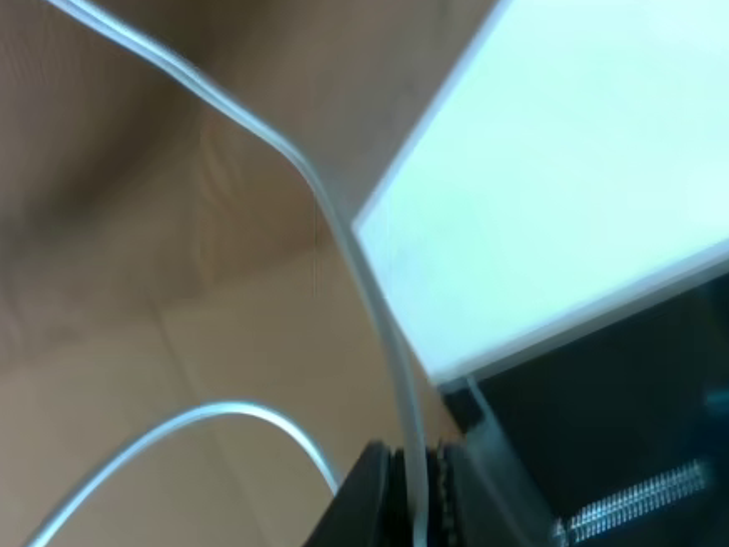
**Question:** What's the distance from my viewpoint to point (249, 426)?
**Answer:** 39.0 inches.

**Question:** Which is farther out, point (139, 531) or point (511, 509)?
**Answer:** Point (511, 509).

**Question:** Which object has the greater depth, point (479, 336) or point (246, 80)?
**Answer:** Point (479, 336).

**Question:** the depth at point (286, 270)?
**Answer:** 44.0 inches.

